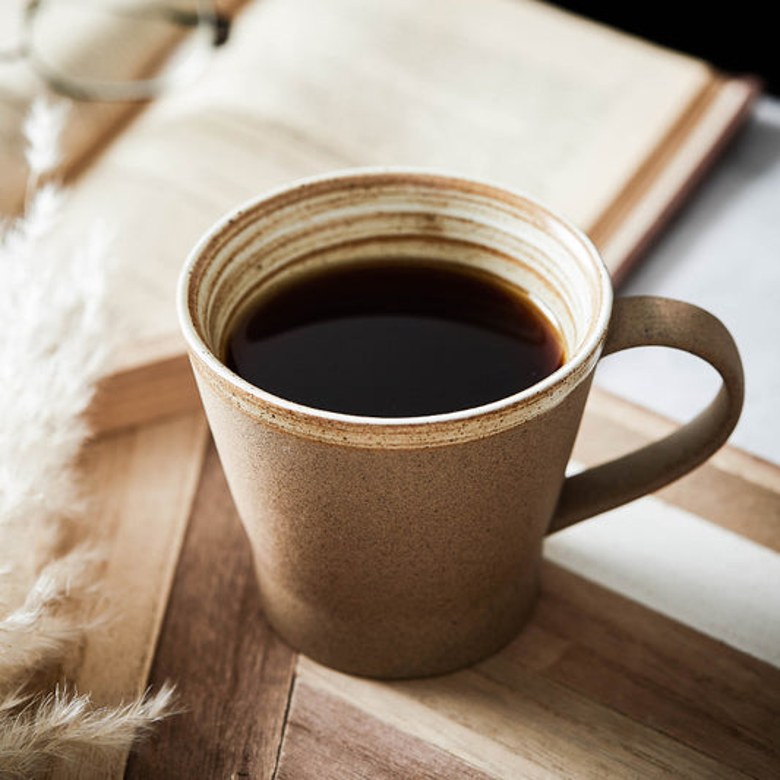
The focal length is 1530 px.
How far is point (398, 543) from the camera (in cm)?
33.0
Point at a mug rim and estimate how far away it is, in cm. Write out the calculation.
Pixel: (417, 423)
Endpoints: (177, 315), (605, 332)
Apparent size = sqrt((605 - 177)^2 + (332 - 315)^2) = 428 px
True size: about 8.7 cm
Depth = focal length * true size / apparent size = 1530 * 8.7 / 428 = 31.1 cm
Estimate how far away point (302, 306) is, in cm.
37.0
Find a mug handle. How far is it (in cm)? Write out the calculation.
Pixel: (679, 442)
Endpoints: (559, 530), (706, 313)
Apparent size = sqrt((706 - 559)^2 + (530 - 313)^2) = 262 px
True size: about 6.0 cm
Depth = focal length * true size / apparent size = 1530 * 6.0 / 262 = 35.0 cm
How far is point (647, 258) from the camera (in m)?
0.46
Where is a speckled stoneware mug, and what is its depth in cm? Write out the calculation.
Pixel: (425, 482)
Endpoints: (368, 675), (477, 183)
Apparent size = sqrt((477 - 368)^2 + (675 - 183)^2) = 504 px
True size: about 11.3 cm
Depth = focal length * true size / apparent size = 1530 * 11.3 / 504 = 34.3 cm
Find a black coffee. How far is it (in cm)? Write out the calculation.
Pixel: (394, 340)
Endpoints: (230, 343), (558, 337)
Apparent size = sqrt((558 - 230)^2 + (343 - 337)^2) = 328 px
True size: about 7.9 cm
Depth = focal length * true size / apparent size = 1530 * 7.9 / 328 = 36.9 cm
